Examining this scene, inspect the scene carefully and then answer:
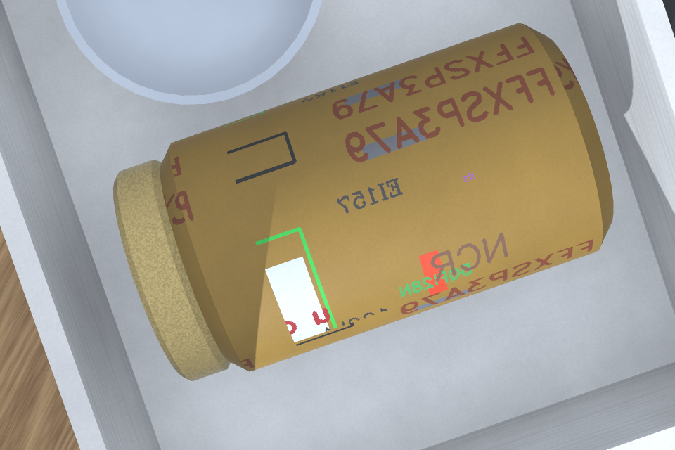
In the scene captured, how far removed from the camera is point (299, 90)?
0.405m

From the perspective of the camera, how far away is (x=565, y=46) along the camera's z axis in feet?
1.330

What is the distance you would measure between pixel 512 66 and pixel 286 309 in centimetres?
9.6

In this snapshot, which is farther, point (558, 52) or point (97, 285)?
point (97, 285)

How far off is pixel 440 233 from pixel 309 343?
0.177ft

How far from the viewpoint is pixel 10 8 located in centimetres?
40.2

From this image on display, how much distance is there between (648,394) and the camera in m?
0.381

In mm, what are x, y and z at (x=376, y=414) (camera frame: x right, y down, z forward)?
(14, 67, 409)

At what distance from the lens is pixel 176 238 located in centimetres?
33.6

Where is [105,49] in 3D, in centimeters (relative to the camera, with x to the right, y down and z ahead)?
(-7.7, -5.8, 38.8)

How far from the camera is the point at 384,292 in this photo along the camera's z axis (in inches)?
13.44

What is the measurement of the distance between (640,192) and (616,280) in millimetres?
33

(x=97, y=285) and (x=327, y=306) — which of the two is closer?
(x=327, y=306)

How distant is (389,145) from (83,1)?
12.6 centimetres

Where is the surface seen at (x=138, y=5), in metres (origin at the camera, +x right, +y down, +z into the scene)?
(-0.068, -0.075, 0.399)

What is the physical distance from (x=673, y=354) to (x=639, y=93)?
0.102 metres

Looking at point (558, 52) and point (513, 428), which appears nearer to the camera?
point (558, 52)

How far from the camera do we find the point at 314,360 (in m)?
0.408

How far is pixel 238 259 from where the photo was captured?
1.085 ft

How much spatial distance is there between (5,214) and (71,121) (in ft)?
0.256

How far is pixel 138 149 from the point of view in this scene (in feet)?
1.328
